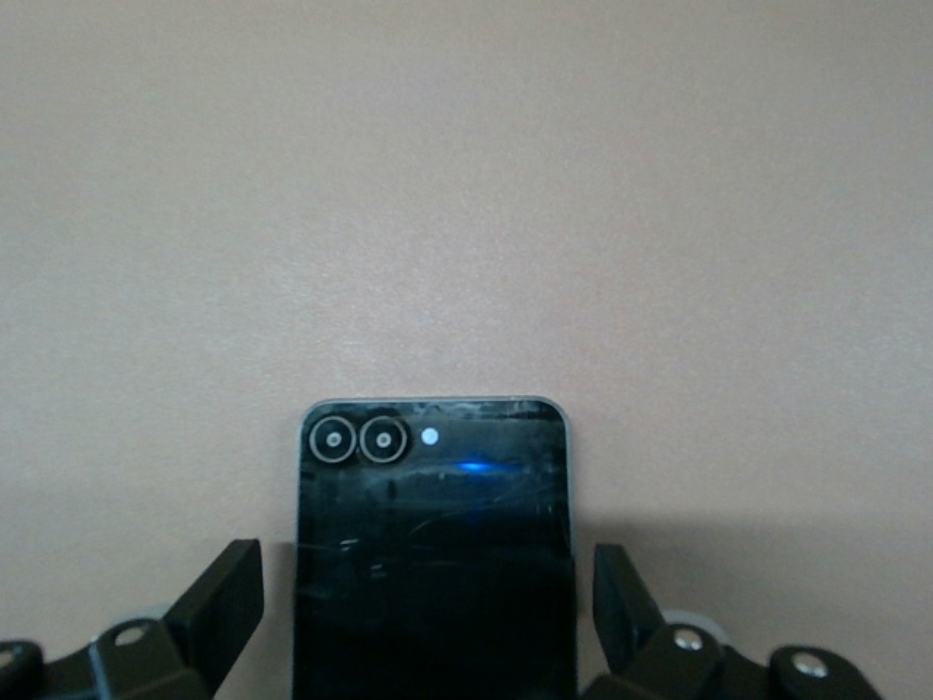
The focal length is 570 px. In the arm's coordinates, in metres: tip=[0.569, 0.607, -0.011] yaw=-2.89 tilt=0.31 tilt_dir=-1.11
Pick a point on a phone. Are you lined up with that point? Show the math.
Phone: pixel (435, 594)
Where the gripper would land: (433, 557)
Gap right in the image ≈ 0.002 m
Gap up in the image ≈ -0.007 m
Image right, in the arm's axes = (cos(yaw), sin(yaw)) = (cos(-2.89), sin(-2.89)) = (-0.969, -0.249)
Image up, in the arm's axes = (-sin(yaw), cos(yaw)) = (0.249, -0.969)
Move = gap right · image right + gap up · image up = 0.002 · (-0.969, -0.249) + (-0.007) · (0.249, -0.969) = (-0.004, 0.006) m
Target = tip + move = (0.569, 0.607) + (-0.004, 0.006) = (0.565, 0.613) m
Distance to move = √((-0.004)² + 0.006²) = 0.007 m
Lined up (within 0.02 m)? 0.007 < 0.02, so yes
